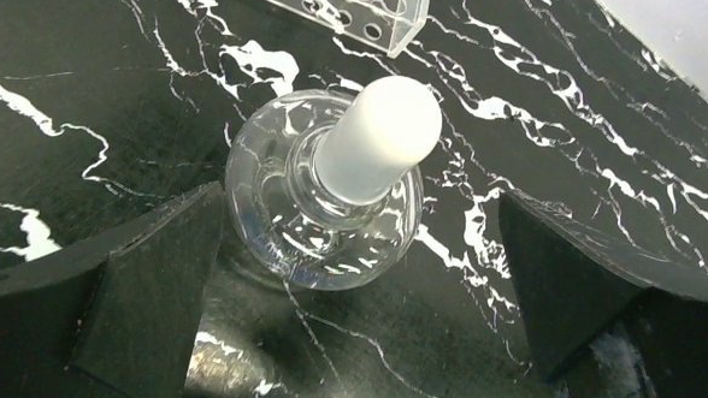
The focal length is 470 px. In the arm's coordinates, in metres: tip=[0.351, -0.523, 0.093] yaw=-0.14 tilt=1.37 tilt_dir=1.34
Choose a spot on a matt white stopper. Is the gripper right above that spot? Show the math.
Matt white stopper: at (379, 137)
Going straight down, the gripper lands at: (362, 202)
Error right in the picture ≈ -0.007 m (as if seen from straight overhead; perspective puts the point's pixel right of the landing spot)
Error up in the picture ≈ 0.008 m
Picture right, in the arm's axes = (cos(yaw), sin(yaw)) = (cos(-0.14), sin(-0.14)) = (0.990, -0.140)
Picture up, in the arm's axes = (-sin(yaw), cos(yaw)) = (0.140, 0.990)
Move = error right × picture right + error up × picture up = -0.007 × (0.990, -0.140) + 0.008 × (0.140, 0.990) = (-0.006, 0.009) m
New position = tip + move = (0.351, -0.523) + (-0.006, 0.009) = (0.345, -0.514) m
Length of the move = √((-0.006)² + 0.009²) = 0.011 m
Lined up (within 0.02 m)? 0.011 < 0.02, so yes
